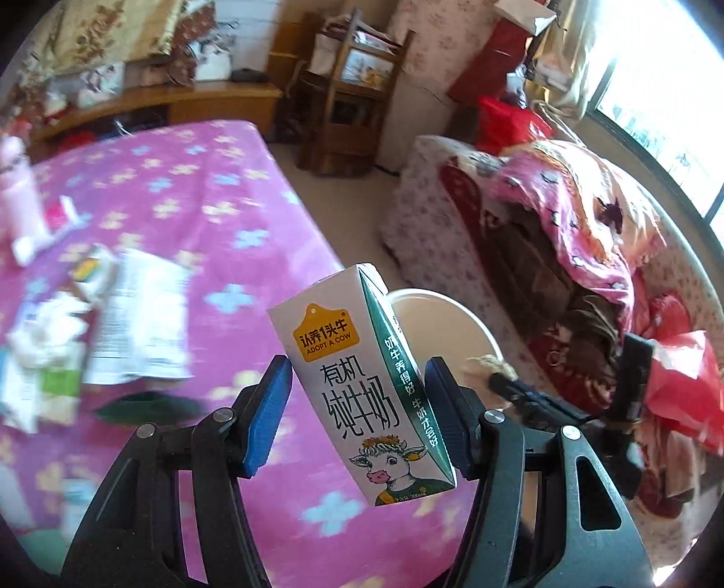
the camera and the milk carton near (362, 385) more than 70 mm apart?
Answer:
Yes.
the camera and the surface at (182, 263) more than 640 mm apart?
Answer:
No.
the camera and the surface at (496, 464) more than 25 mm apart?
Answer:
Yes.
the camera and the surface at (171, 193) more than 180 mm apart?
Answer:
Yes.
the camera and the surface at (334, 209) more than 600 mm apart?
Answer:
Yes.
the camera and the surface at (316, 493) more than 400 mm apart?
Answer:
No.
